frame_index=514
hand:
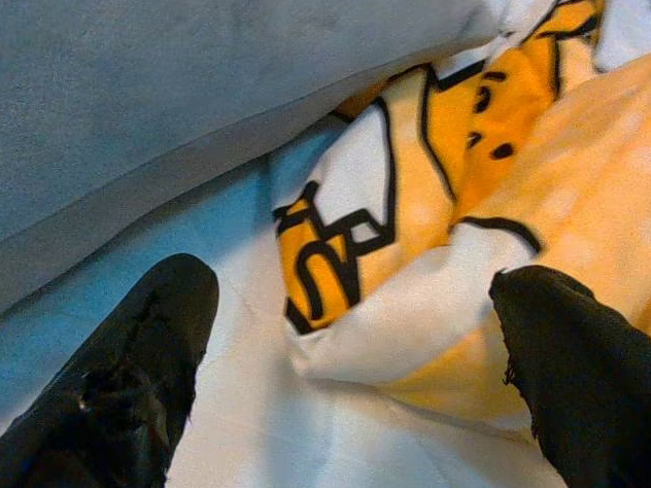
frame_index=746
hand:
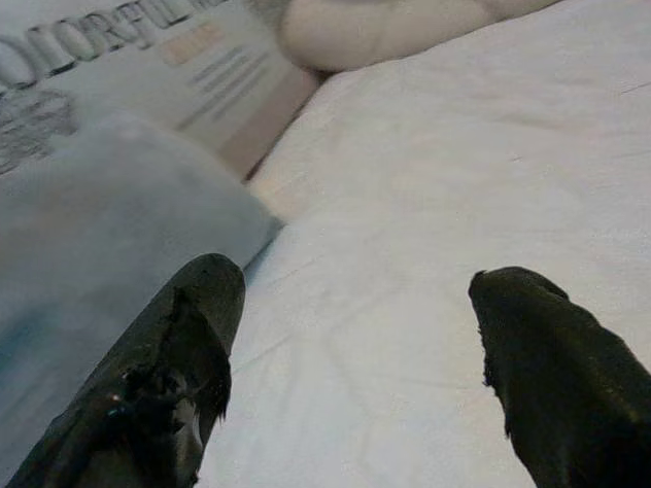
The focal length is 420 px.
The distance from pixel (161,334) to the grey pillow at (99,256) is twelve inches.
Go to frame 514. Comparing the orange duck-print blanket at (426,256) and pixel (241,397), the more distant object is pixel (241,397).
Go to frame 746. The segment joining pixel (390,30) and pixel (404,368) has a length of thirty-six inches.
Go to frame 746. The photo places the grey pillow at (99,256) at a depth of thirteen inches.
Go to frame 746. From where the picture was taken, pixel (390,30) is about thirty-nine inches away.
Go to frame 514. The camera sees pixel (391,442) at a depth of seven inches.
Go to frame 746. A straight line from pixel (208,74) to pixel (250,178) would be seven inches long.
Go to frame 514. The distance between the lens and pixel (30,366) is seven inches.
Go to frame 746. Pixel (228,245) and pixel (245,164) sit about thirteen inches from each other.
